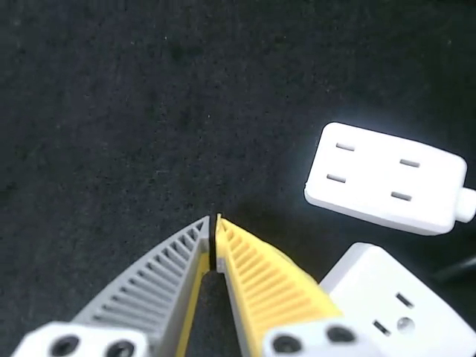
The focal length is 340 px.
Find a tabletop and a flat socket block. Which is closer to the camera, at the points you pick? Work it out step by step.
Tabletop: at (112, 89), depth ≈ 14.9 cm
Flat socket block: at (387, 179), depth ≈ 11.7 cm
Compare the depths: 11.7 < 14.9
Closer to the camera: flat socket block
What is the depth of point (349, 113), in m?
0.143
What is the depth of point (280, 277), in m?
0.096
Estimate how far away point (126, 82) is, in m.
0.149
